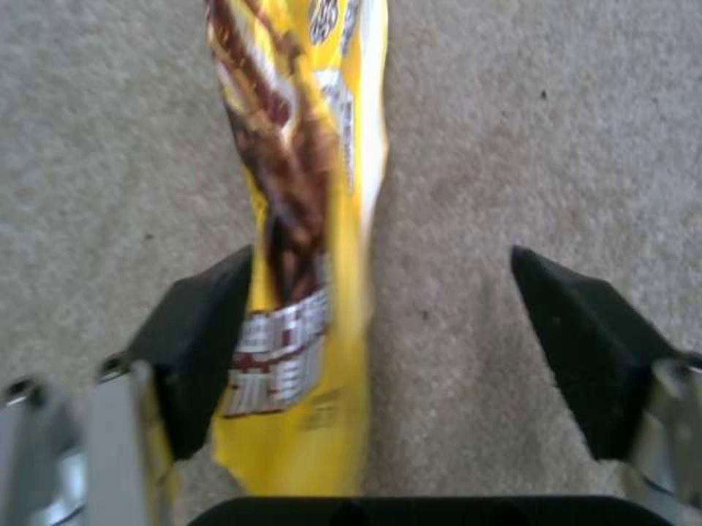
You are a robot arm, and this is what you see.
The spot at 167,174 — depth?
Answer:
around 0.145 m
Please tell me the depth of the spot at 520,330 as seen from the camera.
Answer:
around 0.148 m
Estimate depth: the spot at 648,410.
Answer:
around 0.078 m
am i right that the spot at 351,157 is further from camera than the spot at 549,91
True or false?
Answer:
false
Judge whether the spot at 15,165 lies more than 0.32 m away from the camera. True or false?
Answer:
false
